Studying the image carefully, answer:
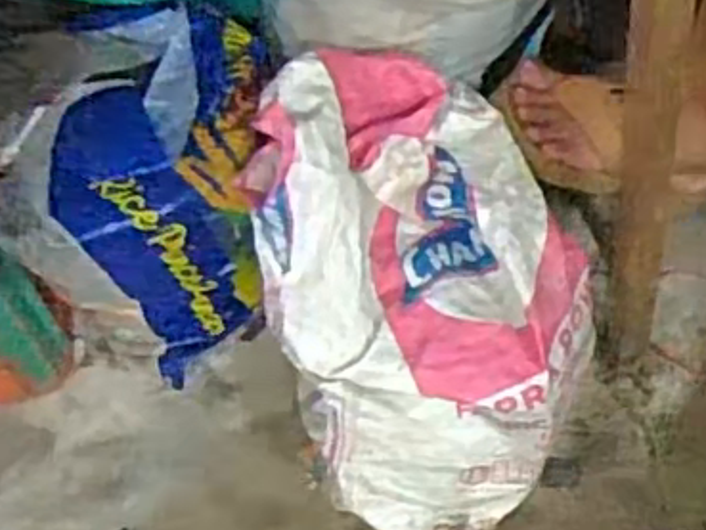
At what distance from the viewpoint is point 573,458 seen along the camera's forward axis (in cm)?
114.5

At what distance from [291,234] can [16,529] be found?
482 mm

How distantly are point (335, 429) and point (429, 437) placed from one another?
106 millimetres

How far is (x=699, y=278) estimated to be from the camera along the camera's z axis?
1257 millimetres

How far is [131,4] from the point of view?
48.68 inches

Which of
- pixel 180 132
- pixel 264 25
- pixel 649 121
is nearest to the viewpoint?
pixel 649 121

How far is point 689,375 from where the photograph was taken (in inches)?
46.55

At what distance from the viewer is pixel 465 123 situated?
42.07 inches

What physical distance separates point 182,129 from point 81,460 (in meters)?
0.40

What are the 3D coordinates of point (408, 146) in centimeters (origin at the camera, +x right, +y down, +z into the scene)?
(5.4, -11.4, 106.7)

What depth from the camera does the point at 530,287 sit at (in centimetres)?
99.7

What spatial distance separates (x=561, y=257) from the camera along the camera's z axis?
1013 millimetres

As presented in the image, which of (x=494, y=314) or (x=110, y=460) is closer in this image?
(x=494, y=314)

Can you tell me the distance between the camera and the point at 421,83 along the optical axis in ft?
3.36

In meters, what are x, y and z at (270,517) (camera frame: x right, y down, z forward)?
(-0.088, 0.270, 1.178)

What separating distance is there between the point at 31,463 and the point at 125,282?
261 millimetres

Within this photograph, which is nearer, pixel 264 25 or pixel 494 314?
pixel 494 314

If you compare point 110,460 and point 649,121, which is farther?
point 110,460

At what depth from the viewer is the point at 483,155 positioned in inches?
41.50

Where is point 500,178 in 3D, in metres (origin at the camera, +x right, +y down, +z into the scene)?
(0.137, -0.080, 1.022)

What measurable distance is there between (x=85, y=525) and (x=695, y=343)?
2.283 ft

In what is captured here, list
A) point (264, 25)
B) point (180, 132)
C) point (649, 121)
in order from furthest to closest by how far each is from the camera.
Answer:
1. point (264, 25)
2. point (180, 132)
3. point (649, 121)

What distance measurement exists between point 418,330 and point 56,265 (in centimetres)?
35.1
